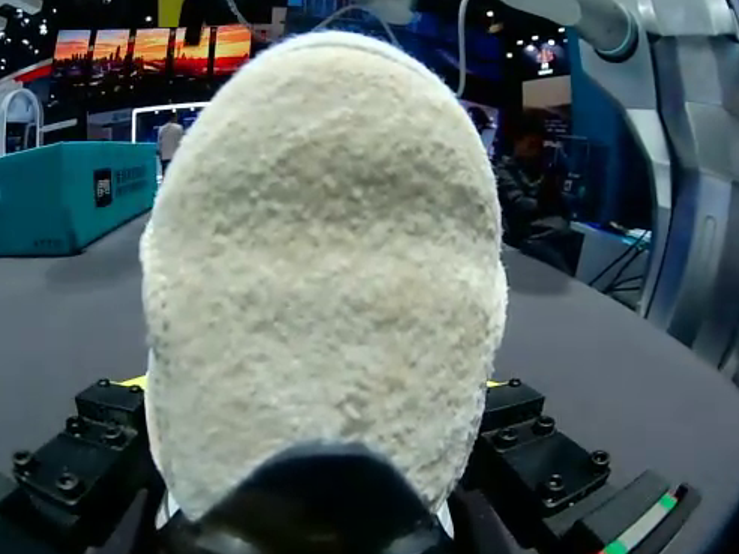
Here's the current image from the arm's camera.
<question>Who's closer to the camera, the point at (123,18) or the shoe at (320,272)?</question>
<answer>The shoe at (320,272).</answer>
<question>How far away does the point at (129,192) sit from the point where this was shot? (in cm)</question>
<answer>41.4 cm.</answer>
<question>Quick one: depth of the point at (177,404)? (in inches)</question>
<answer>1.7 in.</answer>
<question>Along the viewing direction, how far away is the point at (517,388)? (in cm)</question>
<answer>8.3 cm.</answer>
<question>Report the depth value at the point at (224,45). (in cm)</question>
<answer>335.2 cm.</answer>
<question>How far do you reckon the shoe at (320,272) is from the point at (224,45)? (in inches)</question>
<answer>201.5 in.</answer>
